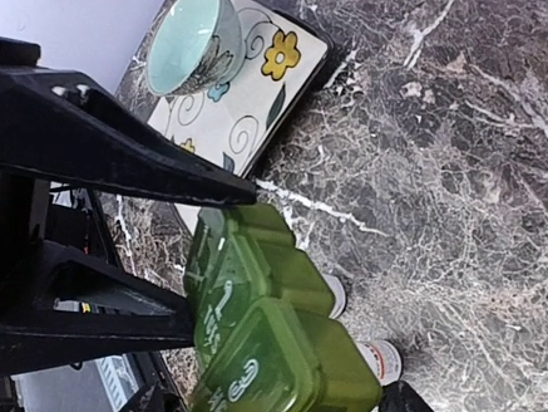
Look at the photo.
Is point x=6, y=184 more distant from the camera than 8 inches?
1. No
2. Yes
1
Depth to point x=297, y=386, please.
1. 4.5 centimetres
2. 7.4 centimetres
2
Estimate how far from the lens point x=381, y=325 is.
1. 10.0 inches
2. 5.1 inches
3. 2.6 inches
1
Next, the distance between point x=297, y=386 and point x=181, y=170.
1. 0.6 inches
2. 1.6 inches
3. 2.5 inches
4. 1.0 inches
3
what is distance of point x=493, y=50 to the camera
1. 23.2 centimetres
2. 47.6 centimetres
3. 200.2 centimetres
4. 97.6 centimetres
1
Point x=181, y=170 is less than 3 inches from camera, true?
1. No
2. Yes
1
